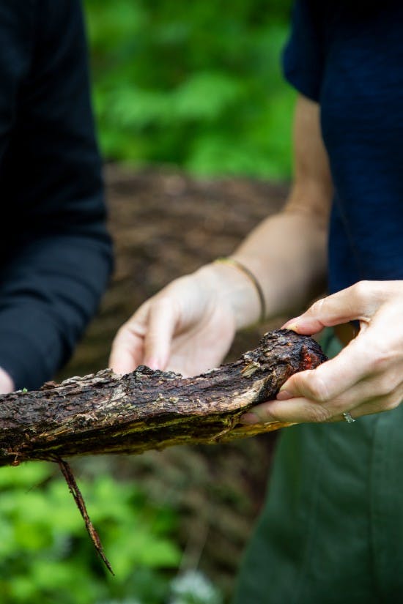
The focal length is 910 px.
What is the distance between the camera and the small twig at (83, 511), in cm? The small twig at (83, 511) sits about 63.3 centimetres away.
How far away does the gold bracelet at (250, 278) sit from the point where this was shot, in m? Looks like 0.774 metres.
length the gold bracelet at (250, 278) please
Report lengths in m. I'd guess 0.062 metres.
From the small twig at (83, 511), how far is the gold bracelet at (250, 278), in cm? Approximately 25.1 centimetres.
